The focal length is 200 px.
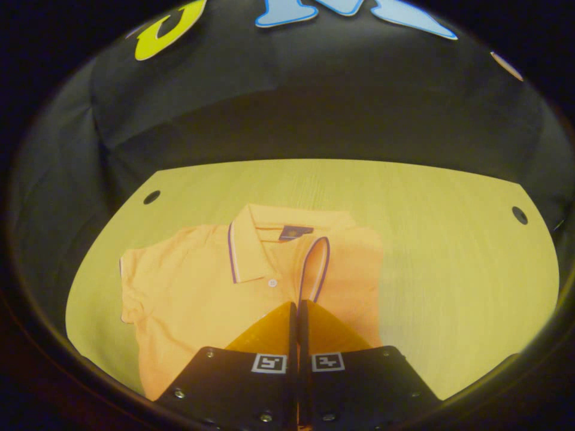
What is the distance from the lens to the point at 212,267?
21.7cm

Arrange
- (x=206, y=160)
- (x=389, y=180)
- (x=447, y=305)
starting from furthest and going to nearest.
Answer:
(x=206, y=160) → (x=389, y=180) → (x=447, y=305)

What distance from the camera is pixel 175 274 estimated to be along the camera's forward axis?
0.214 meters

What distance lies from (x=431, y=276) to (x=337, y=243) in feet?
0.418

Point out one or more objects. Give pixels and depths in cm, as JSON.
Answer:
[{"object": "orange polo shirt", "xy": [201, 293], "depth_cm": 19.1}, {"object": "pale wooden table", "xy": [453, 239], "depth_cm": 19.5}]

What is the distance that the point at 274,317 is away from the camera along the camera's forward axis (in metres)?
0.115

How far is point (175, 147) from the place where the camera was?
447mm

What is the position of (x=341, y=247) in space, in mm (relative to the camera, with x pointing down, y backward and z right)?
(42, -213, 62)

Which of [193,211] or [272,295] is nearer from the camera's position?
[272,295]

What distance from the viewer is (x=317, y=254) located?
0.682ft

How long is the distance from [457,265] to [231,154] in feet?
1.674

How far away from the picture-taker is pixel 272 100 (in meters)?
0.309

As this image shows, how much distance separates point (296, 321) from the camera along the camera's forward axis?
111mm

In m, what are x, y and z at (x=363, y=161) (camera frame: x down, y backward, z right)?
(-0.135, -0.380, 0.165)

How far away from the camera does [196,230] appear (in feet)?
0.868

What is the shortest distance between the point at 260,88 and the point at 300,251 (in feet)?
1.117

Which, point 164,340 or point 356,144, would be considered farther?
point 356,144

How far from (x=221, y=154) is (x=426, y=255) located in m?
0.484
